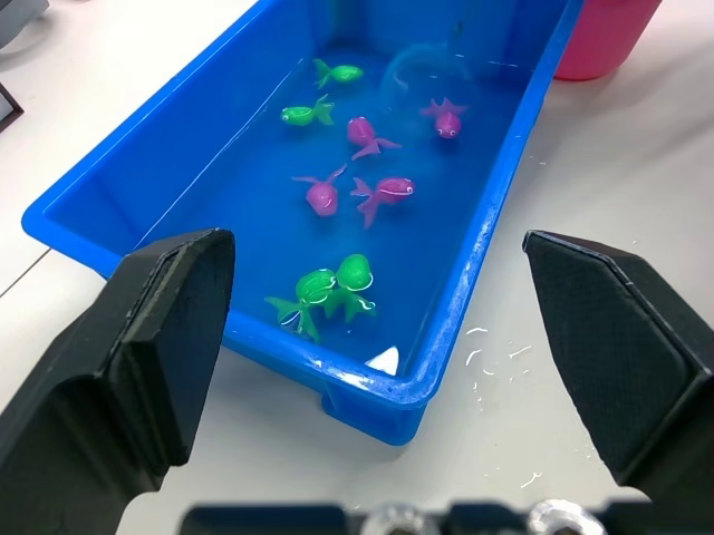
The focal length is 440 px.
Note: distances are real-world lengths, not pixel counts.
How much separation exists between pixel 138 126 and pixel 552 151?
26.1cm

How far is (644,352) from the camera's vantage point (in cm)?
6.2

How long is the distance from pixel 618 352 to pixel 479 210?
0.401 ft

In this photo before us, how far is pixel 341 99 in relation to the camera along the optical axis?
1.029 ft

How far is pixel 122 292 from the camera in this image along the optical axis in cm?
6.4

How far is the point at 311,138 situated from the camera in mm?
294

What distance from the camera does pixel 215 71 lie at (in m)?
0.25

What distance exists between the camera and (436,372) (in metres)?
0.15

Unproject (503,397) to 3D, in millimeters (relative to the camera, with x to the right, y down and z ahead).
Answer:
(73, 63, 214)

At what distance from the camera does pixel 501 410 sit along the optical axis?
211 millimetres

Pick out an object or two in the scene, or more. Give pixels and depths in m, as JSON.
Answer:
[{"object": "green fish", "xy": [329, 283], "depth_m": 0.222}]

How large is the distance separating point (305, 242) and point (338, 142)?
0.267ft

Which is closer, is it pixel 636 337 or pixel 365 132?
pixel 636 337

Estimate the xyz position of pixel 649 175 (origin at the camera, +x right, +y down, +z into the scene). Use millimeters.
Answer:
(203, -64, 297)

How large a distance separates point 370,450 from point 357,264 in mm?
90

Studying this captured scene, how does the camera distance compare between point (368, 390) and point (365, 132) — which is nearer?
point (368, 390)

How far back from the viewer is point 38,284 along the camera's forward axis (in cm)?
27.0

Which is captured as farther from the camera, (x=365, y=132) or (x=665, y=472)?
(x=365, y=132)
